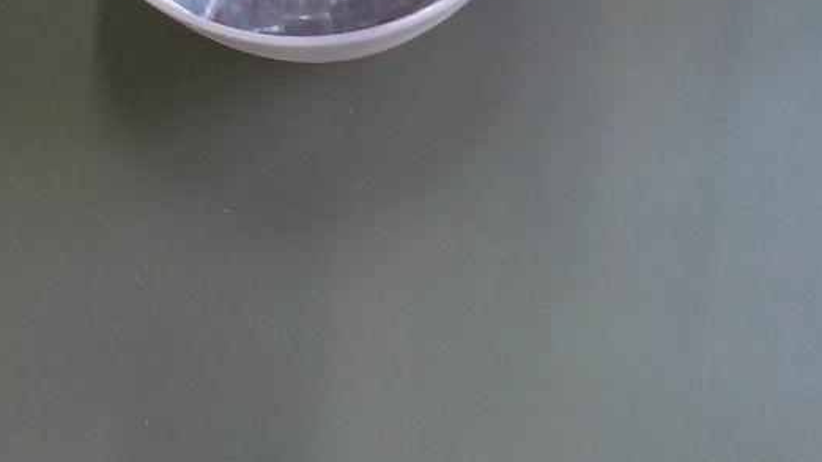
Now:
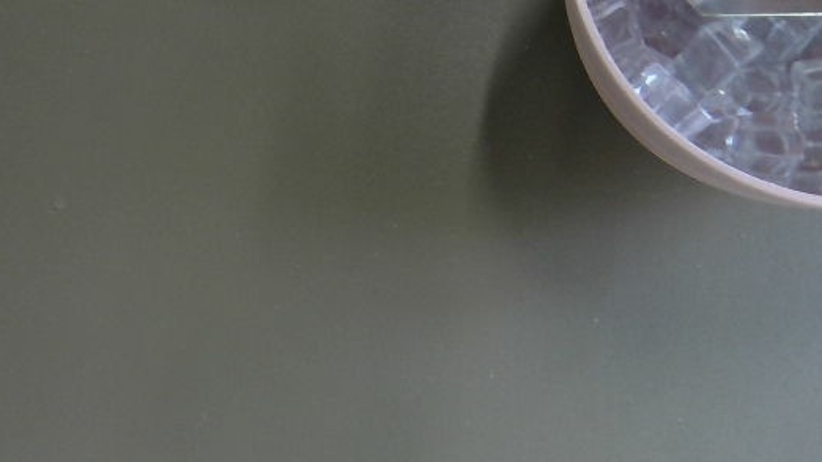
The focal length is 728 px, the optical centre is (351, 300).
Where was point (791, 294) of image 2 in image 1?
[416, 118]
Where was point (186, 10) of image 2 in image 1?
out of view
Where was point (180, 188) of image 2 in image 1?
out of view
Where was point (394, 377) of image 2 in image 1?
[54, 273]
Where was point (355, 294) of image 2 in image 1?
[1, 198]
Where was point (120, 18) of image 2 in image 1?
out of view
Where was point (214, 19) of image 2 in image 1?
out of view
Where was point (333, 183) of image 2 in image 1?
out of view
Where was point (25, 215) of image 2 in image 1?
out of view
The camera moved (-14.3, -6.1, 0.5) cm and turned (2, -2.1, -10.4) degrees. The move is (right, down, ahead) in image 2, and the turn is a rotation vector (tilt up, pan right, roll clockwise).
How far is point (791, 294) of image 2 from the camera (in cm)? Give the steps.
In image 1: (416, 118)
Lens distortion: small
With the camera's turn undone = (416, 118) rotated by (-2, 2.1, 10.4) degrees = (472, 161)
Shift in x = 472 - 791 = -319 px
Pixels from centre = 472 - 351 = 121 px
Depth = (focal length · move right - pixels from centre · move ahead) / shift = (728 · (-14.3) - 121 · 0.5) / (-319) = (-10410.4 - 60.5) / (-319) = -10470.9 / (-319) = 32.8 cm
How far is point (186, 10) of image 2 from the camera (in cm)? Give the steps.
In image 1: out of view, so can't triangulate
Depth by eye ≈ 35.6 cm
